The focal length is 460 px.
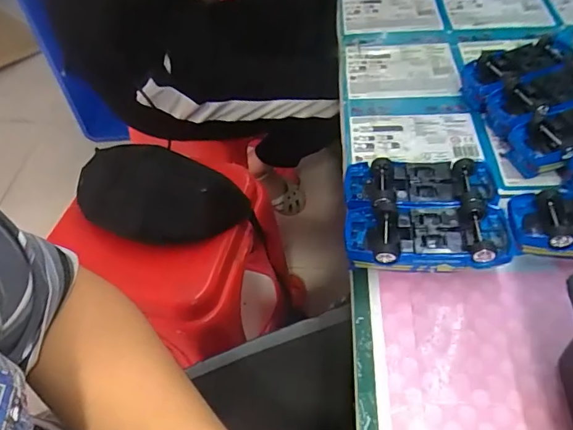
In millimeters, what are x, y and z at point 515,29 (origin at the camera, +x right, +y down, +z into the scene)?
(363, -293, 725)

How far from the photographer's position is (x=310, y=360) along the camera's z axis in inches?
18.23

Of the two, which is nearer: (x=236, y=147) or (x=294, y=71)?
(x=294, y=71)

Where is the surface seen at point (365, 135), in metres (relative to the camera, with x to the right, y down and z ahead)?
(0.090, -0.090, 0.518)

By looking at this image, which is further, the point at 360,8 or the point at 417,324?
the point at 360,8

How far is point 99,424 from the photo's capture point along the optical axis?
31.0 cm

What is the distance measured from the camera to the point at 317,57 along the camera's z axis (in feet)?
2.593

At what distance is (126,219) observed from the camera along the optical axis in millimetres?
744

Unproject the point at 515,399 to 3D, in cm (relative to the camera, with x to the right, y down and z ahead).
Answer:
(16.6, 13.3, 33.1)

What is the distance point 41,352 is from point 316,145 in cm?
80.6

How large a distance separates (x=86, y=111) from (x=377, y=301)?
1.434 meters

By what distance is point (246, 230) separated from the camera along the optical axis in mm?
734

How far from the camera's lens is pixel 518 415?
0.324 m

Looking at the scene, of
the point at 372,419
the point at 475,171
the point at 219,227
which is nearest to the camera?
the point at 372,419

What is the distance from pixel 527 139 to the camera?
0.485 meters

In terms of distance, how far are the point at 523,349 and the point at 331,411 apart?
0.178 meters

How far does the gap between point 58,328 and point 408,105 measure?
448mm

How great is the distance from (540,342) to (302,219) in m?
1.172

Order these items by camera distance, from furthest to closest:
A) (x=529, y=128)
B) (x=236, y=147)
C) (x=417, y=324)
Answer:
(x=236, y=147), (x=529, y=128), (x=417, y=324)

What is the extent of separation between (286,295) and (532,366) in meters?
0.618

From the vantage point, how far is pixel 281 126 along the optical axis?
966 mm

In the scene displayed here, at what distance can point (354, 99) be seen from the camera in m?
0.567

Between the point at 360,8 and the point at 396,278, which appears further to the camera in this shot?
the point at 360,8
